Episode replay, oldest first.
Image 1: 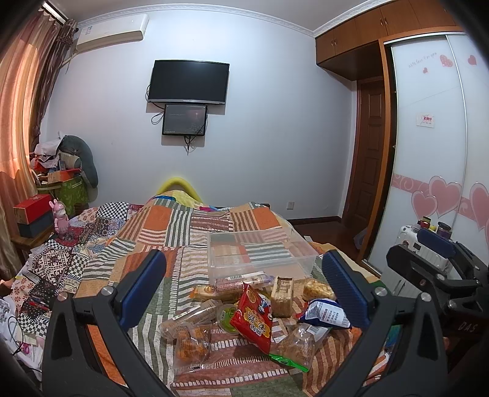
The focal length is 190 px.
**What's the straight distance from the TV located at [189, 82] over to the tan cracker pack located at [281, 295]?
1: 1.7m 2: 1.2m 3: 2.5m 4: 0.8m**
1

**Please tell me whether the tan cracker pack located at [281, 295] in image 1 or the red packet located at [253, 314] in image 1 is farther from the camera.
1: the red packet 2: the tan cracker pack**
2

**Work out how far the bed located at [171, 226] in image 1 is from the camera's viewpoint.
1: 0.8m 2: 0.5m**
1

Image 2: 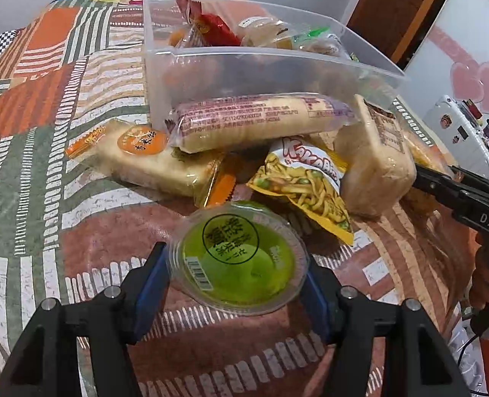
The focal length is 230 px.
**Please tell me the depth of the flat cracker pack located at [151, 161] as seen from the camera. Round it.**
0.1m.

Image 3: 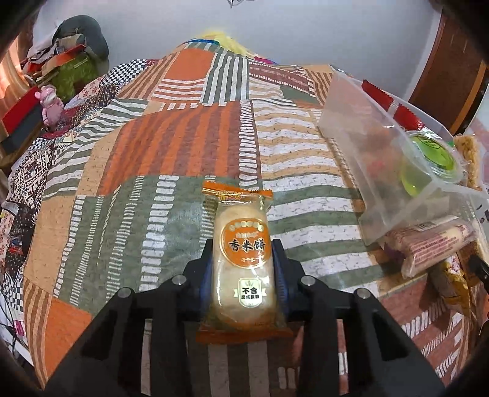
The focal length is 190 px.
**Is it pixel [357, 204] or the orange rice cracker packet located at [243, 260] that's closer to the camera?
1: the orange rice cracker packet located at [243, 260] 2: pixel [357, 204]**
1

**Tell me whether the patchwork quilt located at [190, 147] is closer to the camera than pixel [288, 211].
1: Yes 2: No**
2

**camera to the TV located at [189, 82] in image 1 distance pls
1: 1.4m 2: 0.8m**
1

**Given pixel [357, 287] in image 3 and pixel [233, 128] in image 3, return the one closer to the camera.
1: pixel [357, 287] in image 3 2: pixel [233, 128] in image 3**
1

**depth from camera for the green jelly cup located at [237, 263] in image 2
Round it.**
0.1m.

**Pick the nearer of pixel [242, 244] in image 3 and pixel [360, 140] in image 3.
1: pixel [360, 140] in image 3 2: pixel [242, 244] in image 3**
2

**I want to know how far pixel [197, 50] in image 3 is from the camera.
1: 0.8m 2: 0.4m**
2

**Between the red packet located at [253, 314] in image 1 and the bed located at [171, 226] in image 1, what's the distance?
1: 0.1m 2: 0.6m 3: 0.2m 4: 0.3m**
2

